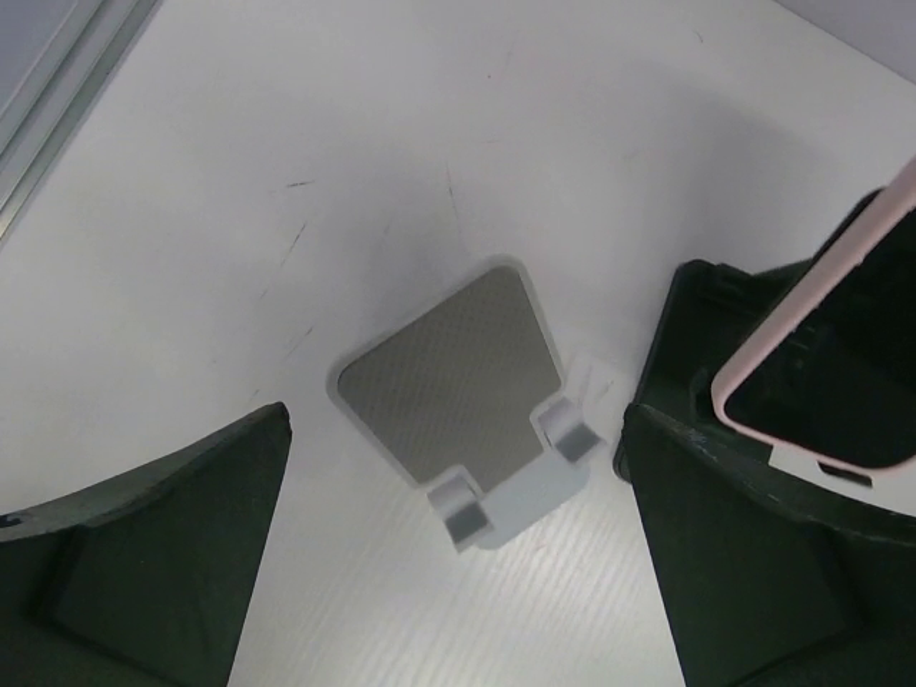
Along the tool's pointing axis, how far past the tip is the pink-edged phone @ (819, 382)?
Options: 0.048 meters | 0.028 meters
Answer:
0.028 meters
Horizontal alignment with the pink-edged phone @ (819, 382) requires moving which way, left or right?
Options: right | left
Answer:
right
